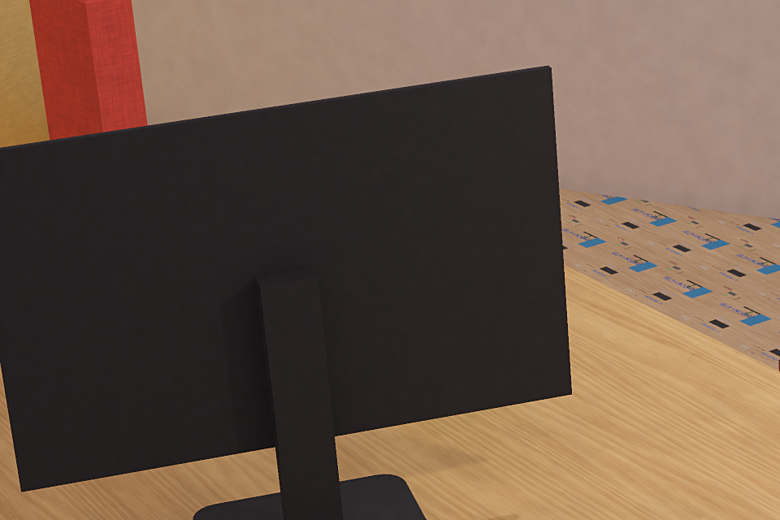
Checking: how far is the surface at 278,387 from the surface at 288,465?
Somewhere around 0.08 m.
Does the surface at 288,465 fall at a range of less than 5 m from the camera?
yes
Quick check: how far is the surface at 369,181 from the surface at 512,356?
Just about 0.24 m.
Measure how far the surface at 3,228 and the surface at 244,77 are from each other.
Looks like 4.14 m.
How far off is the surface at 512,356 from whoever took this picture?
I'd estimate 2.22 m.
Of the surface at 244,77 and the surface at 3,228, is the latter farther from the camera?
no
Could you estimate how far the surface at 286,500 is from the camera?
Estimated at 2.19 m.
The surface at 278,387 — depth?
2.15 m.
